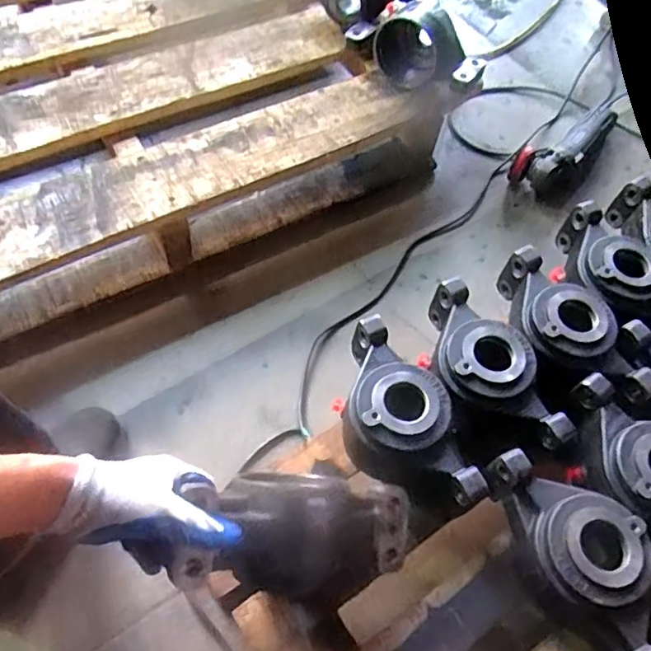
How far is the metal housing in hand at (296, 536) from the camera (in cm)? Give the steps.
Edge pixels: (209, 509), (409, 533)
True size ~ 18.7 cm
Size in pixels = sqrt((409 - 209)**2 + (533 - 509)**2) = 201 px
Focal length ~ 580 px
Distance = focal length * true size / size in pixels = 580 * 18.7 / 201 = 54.0 cm
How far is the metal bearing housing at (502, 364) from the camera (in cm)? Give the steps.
Edge pixels: (428, 307), (575, 437)
True size ~ 22.8 cm
Size in pixels = sqrt((575 - 428)**2 + (437 - 307)**2) = 196 px
Distance = focal length * true size / size in pixels = 580 * 22.8 / 196 = 67.5 cm
